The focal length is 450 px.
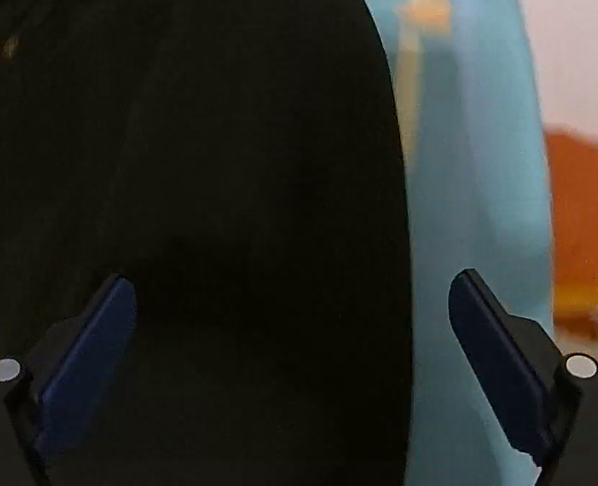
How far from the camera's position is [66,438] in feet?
0.238

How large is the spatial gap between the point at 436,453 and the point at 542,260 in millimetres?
80

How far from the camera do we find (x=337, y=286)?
15.4cm

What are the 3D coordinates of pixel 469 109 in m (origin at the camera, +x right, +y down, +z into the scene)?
(0.074, -0.056, 0.178)

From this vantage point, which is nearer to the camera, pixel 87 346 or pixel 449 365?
pixel 87 346

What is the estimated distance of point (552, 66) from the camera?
45.6 cm

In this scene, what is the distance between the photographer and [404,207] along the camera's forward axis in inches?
6.57

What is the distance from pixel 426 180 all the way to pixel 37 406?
15.3cm

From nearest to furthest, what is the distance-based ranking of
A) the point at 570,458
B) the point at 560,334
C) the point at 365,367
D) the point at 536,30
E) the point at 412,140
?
the point at 570,458
the point at 365,367
the point at 412,140
the point at 536,30
the point at 560,334

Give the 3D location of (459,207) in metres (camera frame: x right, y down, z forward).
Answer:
(0.062, -0.012, 0.166)

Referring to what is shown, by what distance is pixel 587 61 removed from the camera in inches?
16.97

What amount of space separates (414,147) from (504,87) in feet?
0.173

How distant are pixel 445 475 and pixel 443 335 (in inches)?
2.08

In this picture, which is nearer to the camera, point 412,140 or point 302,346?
point 302,346

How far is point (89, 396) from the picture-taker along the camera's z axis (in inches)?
3.37

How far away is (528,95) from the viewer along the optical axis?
17.2cm

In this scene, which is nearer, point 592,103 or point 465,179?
point 465,179

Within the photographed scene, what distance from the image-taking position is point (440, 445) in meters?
0.142

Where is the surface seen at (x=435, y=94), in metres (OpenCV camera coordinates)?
(0.061, -0.063, 0.183)

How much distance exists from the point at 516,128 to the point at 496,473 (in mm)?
138

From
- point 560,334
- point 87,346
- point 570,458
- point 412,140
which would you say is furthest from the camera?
point 560,334

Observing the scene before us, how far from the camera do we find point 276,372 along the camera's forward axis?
143 millimetres
